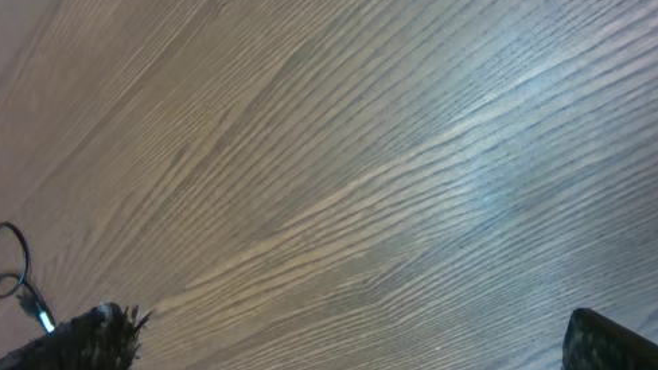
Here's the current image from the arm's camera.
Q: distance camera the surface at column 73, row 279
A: Roughly 0.556 m.
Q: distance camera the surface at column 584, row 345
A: Roughly 0.087 m.
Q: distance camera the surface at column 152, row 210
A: Roughly 0.473 m.
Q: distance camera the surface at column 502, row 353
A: Roughly 0.303 m.
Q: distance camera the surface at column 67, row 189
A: Roughly 0.546 m.
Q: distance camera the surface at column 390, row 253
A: Roughly 0.339 m.
